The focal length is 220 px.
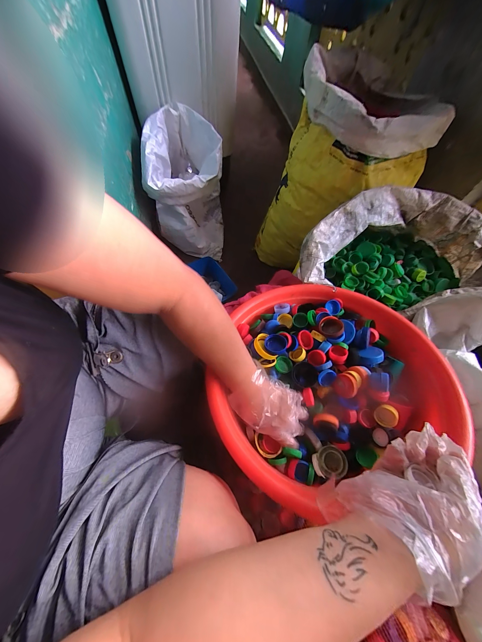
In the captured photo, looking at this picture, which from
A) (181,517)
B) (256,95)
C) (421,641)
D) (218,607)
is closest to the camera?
(218,607)

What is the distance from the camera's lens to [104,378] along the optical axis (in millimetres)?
322

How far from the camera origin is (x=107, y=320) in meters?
0.31

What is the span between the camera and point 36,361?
0.17 metres

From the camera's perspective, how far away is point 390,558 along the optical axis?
17.5cm

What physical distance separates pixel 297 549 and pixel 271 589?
34 mm

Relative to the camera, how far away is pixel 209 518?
23.3 cm

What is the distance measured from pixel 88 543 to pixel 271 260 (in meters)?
0.87

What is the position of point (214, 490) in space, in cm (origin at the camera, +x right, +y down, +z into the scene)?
(-3.2, 20.7, 27.2)

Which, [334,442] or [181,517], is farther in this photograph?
[334,442]

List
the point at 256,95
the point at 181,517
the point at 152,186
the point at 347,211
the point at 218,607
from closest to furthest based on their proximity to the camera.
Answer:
the point at 218,607 → the point at 181,517 → the point at 347,211 → the point at 152,186 → the point at 256,95

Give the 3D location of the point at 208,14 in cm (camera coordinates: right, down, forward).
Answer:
(-6.8, -65.2, 47.4)

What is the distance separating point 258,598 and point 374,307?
43.4 centimetres

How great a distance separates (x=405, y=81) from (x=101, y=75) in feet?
2.97

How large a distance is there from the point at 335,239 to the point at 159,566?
0.59 m

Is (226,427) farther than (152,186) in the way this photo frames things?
No

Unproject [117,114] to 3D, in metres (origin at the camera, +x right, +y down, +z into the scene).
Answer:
(-0.336, -0.563, 0.608)

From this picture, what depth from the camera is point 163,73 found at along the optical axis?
0.63 meters

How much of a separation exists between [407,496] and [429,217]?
602 millimetres

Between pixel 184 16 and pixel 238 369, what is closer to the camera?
pixel 238 369

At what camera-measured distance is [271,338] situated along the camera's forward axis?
0.41 m

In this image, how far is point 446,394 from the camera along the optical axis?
1.145 feet

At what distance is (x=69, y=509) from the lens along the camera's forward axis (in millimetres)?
233
